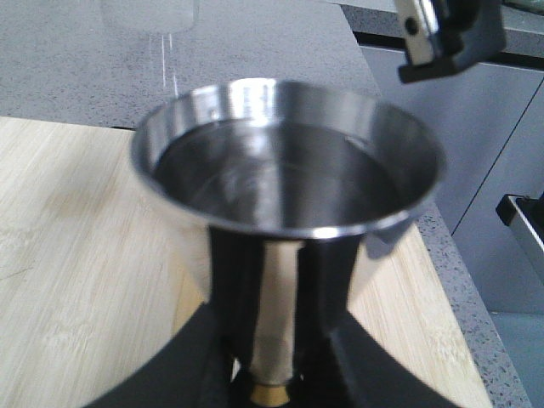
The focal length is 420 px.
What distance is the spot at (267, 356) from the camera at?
The camera depth at the spot at (267, 356) is 6.9 centimetres.
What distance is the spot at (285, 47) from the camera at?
The camera depth at the spot at (285, 47) is 48.2 centimetres.
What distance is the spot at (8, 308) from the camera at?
The camera depth at the spot at (8, 308) is 16.8 centimetres.
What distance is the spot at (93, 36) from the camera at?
The camera depth at the spot at (93, 36) is 42.6 centimetres.
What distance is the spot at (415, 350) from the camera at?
The camera depth at the spot at (415, 350) is 18.0 centimetres.
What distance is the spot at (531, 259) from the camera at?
The camera depth at the spot at (531, 259) is 44.5 centimetres.
